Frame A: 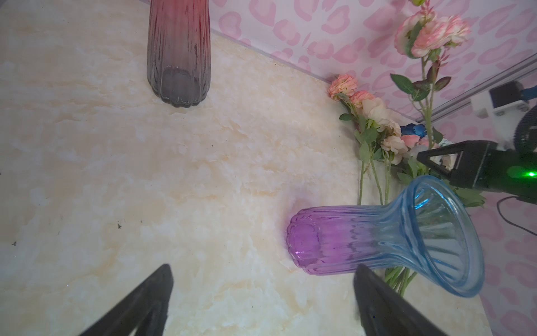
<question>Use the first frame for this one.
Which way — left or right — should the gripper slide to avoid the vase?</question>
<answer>left</answer>
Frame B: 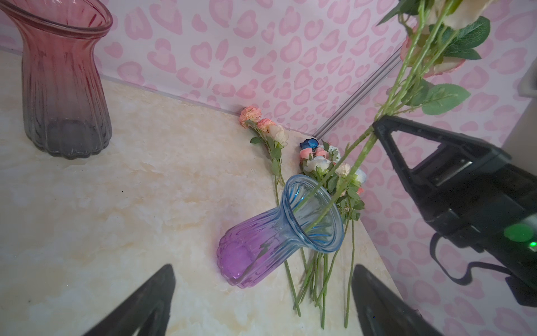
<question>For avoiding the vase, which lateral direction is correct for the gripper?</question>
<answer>right</answer>
